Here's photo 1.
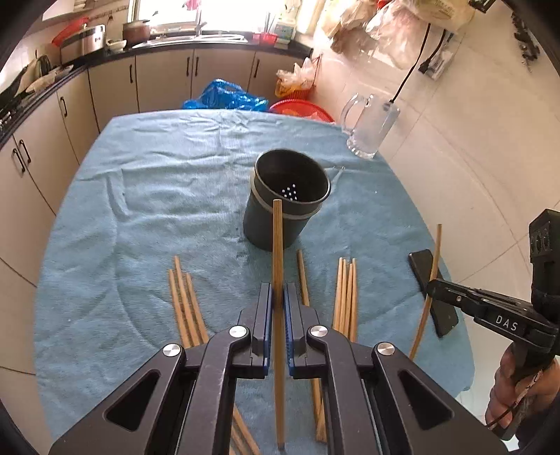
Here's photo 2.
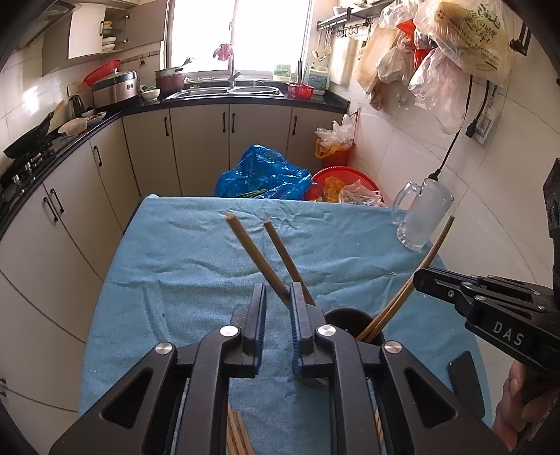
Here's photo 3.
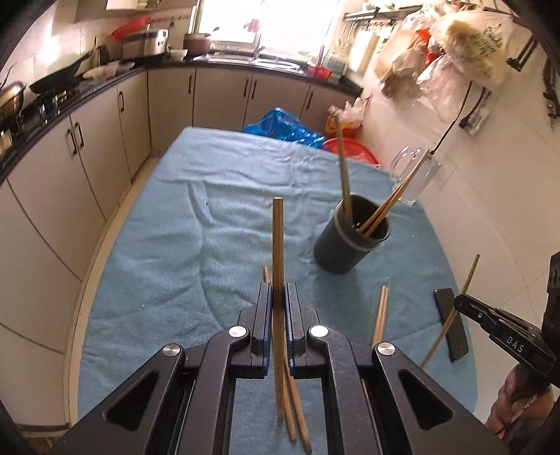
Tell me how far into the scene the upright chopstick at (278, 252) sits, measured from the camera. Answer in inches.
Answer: 4.4in from the camera.
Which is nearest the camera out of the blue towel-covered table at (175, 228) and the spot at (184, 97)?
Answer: The blue towel-covered table at (175, 228) is nearer.
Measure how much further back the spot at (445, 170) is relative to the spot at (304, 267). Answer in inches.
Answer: 9.4in, approximately.
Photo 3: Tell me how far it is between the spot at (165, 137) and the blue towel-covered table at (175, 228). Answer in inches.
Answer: They're about 56.5in apart.
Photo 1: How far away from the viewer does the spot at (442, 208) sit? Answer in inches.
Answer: Approximately 18.0in.
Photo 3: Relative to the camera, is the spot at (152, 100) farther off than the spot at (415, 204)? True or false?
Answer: true
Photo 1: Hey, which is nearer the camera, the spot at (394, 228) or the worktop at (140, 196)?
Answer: The worktop at (140, 196), it seems.
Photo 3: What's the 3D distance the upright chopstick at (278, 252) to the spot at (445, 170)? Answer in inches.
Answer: Somewhere around 30.2in.
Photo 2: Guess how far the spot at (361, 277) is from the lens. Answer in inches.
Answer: The camera is 13.9in from the spot at (361, 277).
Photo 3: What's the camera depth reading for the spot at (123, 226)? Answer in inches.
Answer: Close to 10.7in.
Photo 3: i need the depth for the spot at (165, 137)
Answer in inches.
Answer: About 52.5in.
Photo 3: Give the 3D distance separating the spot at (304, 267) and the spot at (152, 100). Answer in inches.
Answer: Around 60.1in.
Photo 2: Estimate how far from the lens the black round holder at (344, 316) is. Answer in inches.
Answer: 8.0in from the camera.
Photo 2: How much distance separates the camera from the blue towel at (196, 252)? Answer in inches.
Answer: I'd estimate 13.8in.
